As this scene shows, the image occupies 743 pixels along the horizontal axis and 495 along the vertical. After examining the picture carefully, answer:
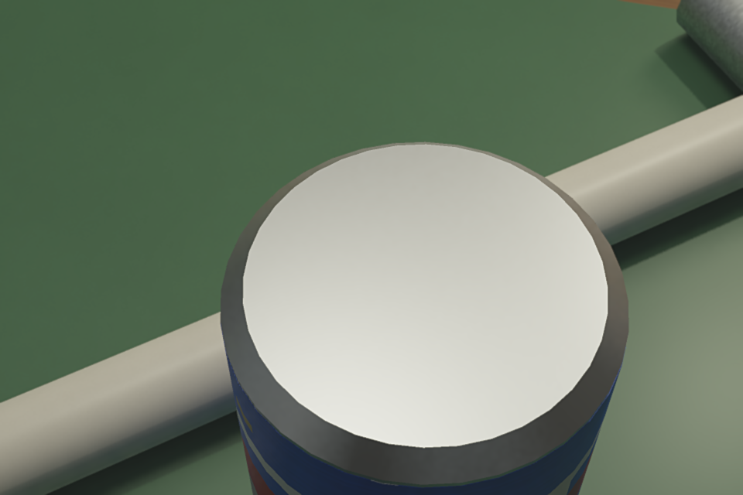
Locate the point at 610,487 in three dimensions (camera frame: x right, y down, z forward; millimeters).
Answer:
(60, 61, 301)

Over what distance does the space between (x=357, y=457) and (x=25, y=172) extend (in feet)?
0.721

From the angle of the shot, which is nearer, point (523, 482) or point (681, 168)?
point (523, 482)

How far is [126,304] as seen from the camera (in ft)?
1.092

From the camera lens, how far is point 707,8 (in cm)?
37.3

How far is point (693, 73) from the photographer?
385 millimetres

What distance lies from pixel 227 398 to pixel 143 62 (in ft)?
0.458

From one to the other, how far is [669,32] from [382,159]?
22.2 cm

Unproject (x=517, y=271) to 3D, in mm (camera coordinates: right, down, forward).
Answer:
(23, 4, 191)

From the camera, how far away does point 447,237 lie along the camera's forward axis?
19.5 cm

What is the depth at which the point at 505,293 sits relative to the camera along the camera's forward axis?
7.42 inches

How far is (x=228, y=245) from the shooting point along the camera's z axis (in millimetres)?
345

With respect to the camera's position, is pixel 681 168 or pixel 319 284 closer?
pixel 319 284

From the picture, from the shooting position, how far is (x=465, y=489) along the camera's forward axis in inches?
6.92

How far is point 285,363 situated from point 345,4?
24.5cm

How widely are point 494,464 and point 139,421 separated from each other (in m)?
0.137

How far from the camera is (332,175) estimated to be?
0.203 m

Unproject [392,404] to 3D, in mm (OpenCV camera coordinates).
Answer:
(3, 23, 177)

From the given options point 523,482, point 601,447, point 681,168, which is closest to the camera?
point 523,482

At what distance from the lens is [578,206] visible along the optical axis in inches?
7.98

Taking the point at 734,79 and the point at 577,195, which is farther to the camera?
the point at 734,79

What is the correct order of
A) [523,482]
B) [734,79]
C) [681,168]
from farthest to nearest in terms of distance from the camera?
[734,79]
[681,168]
[523,482]
